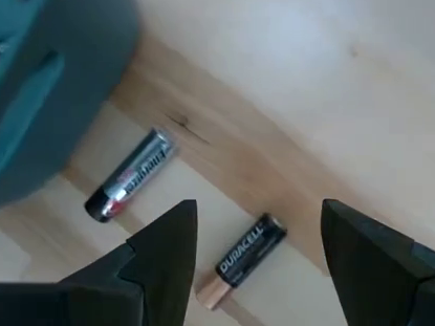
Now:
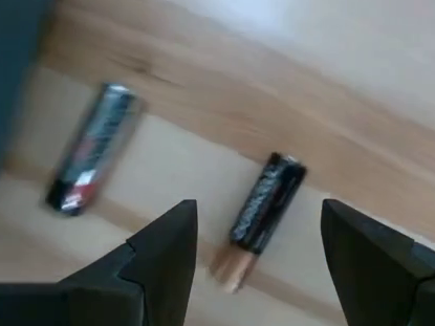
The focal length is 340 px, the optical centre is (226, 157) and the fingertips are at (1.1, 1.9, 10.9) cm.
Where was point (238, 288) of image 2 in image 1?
[213, 308]
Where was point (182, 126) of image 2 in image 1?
[202, 174]
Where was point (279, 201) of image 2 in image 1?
[259, 253]
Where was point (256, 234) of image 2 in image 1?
[235, 273]
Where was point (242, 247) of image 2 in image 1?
[223, 279]
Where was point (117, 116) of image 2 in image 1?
[158, 156]
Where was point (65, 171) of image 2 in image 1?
[107, 188]
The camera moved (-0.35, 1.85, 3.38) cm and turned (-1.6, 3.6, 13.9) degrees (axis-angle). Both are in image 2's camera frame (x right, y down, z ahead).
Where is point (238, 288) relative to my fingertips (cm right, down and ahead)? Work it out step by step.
Same point in image 1: (213, 308)
Lens distortion: small, but there's too little parallax to triangulate reliably
Estimated depth: about 12.5 cm
Right of the camera = (x - centre x) * depth / focal length = (238 - 226) * 12.5 / 340 = 0.4 cm
Down from the camera = (y - centre y) * depth / focal length = (288 - 157) * 12.5 / 340 = 4.8 cm
From the fingertips = (right, down, depth) - fingertips = (0.4, 4.8, 12.5) - (1.1, 1.9, 10.9) = (-0.7, 2.9, 1.6) cm
Between the fingers? no
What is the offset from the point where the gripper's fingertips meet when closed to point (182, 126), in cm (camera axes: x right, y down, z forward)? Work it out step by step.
Same point in image 1: (202, 174)
Lens distortion: small
Corrected for the turn = (202, 174) rotated by (1.6, -3.6, -13.9) degrees = (184, 173)
Shift in y = 173 - 126 = 47 px
Pixels from centre = 173 - 157 = 16 px
Depth = (focal length * move down - pixels from centre * move ahead) / shift = (340 * 1.85 - 16 * 3.38) / 47 = (629 - 54.08) / 47 = 574.92 / 47 = 12.2 cm
Right of the camera = (x - centre x) * depth / focal length = (182 - 226) * 12.2 / 340 = -1.6 cm
Down from the camera = (y - centre y) * depth / focal length = (126 - 157) * 12.2 / 340 = -1.1 cm
From the fingertips = (right, down, depth) - fingertips = (-1.6, -1.1, 12.2) - (1.1, 1.9, 10.9) = (-2.7, -3.0, 1.3) cm
Between the fingers? no
